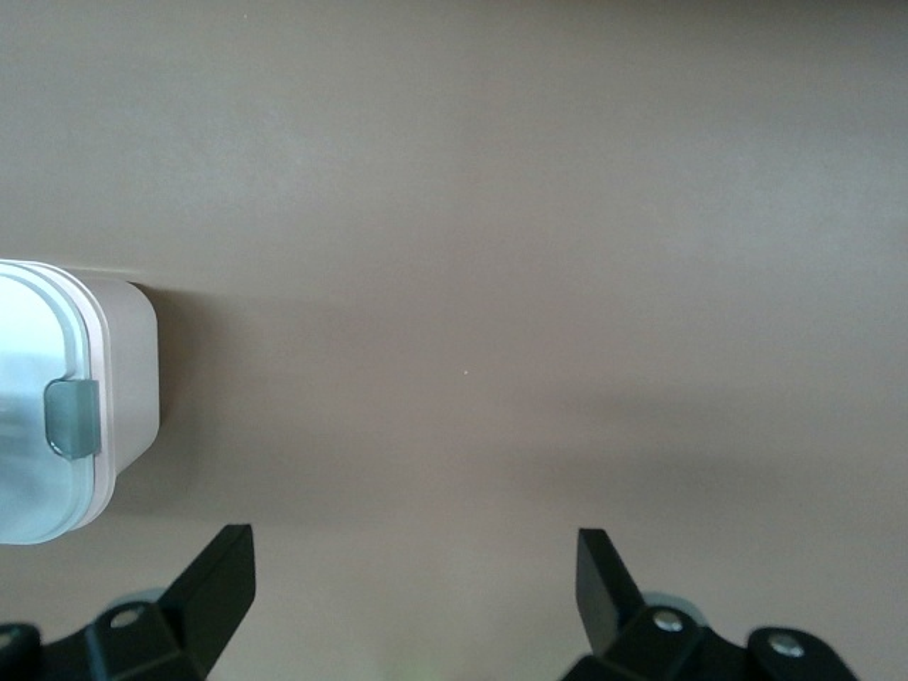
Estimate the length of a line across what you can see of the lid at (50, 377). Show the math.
Physical size ≈ 21.4 cm
Endpoints: (50, 281), (50, 538)
Size in the image = 538 − 281 = 257 px
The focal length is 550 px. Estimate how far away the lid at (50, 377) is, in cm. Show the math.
Depth = focal length × physical size ÷ size in the image = 550 × 21.4 ÷ 257 = 45.8 cm
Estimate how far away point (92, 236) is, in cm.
56.7
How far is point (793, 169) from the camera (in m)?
0.570
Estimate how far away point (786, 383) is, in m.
0.607
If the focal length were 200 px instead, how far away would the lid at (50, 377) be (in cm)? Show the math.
Depth = focal length × physical size ÷ size in the image = 200 × 21.4 ÷ 257 = 16.7 cm
